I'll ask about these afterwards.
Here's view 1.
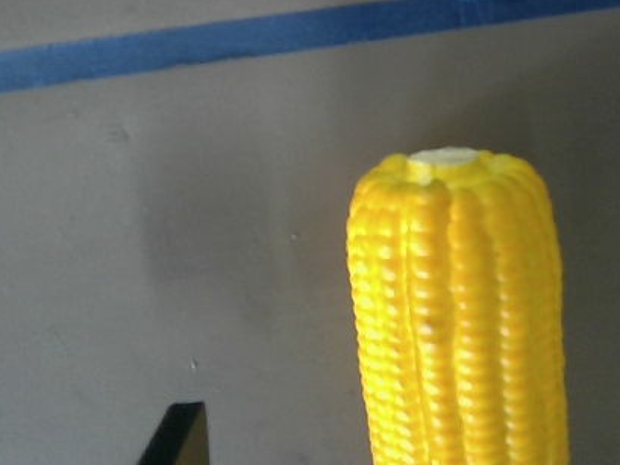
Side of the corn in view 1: right.
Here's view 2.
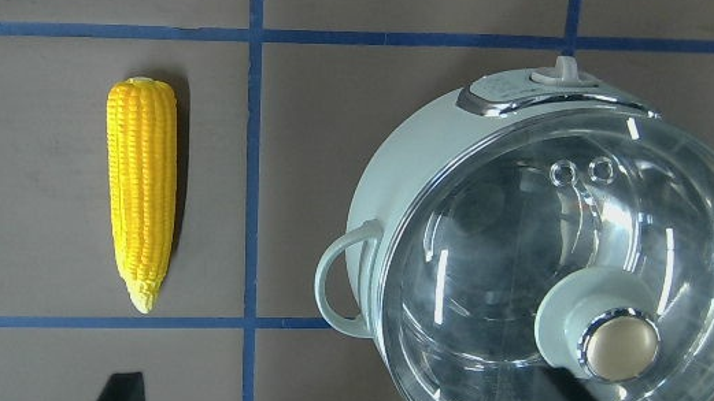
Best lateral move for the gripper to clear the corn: right.
